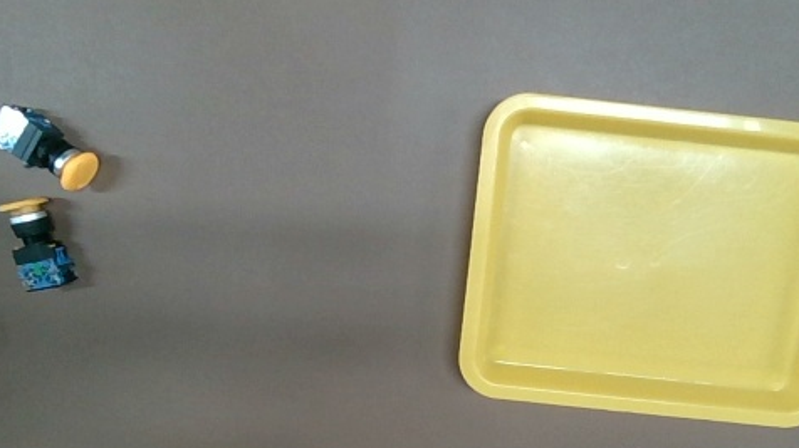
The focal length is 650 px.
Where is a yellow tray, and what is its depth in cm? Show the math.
Location: (665, 260)
Endpoints: (655, 413), (686, 110)
Size in pixels = √((686 - 655)² + (413 - 110)²) = 305 px
Actual size ≈ 26.4 cm
Distance = focal length × actual size / size in pixels = 650 × 26.4 / 305 = 56.3 cm
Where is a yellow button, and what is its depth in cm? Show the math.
Location: (79, 171)
Endpoints: (62, 187), (94, 155)
Size in pixels = √((94 - 62)² + (187 - 155)²) = 45 px
Actual size ≈ 3.8 cm
Distance = focal length × actual size / size in pixels = 650 × 3.8 / 45 = 54.9 cm
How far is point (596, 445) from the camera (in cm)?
61.6
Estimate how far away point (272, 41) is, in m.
0.547
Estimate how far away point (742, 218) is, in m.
0.570
